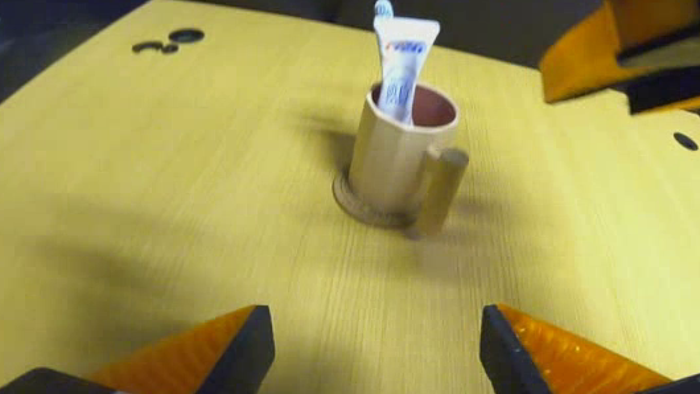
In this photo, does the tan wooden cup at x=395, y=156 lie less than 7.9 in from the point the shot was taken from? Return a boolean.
false
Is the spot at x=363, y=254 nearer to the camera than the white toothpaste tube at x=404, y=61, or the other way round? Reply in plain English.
Between the white toothpaste tube at x=404, y=61 and the spot at x=363, y=254, the one that comes first in depth is the white toothpaste tube at x=404, y=61.
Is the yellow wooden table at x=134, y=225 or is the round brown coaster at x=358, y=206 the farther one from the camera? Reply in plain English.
Between the round brown coaster at x=358, y=206 and the yellow wooden table at x=134, y=225, the one that lies farther from the camera is the round brown coaster.
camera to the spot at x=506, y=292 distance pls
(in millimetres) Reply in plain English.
The distance between the lens and the spot at x=506, y=292 is 318 mm.
